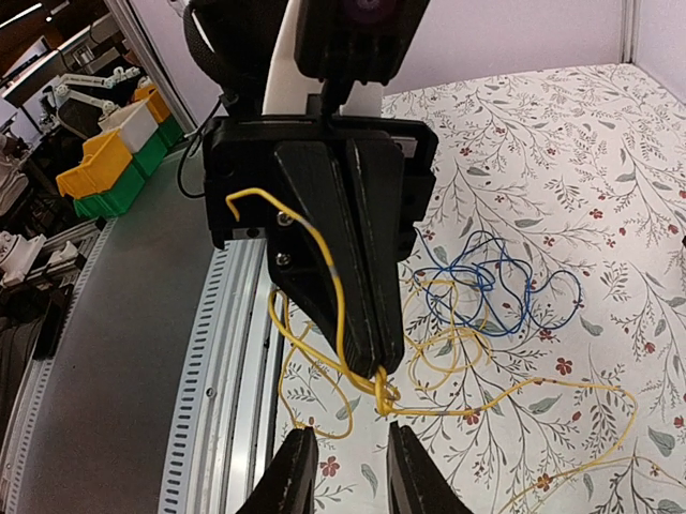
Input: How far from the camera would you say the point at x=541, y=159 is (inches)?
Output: 17.4 inches
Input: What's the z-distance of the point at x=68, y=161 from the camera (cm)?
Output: 296.0 centimeters
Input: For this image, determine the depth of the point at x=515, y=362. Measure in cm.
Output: 29.6 centimeters
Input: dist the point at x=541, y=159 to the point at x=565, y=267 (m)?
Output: 0.183 meters
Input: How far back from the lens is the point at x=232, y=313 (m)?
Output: 0.433 meters
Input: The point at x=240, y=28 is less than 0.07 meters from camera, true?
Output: No
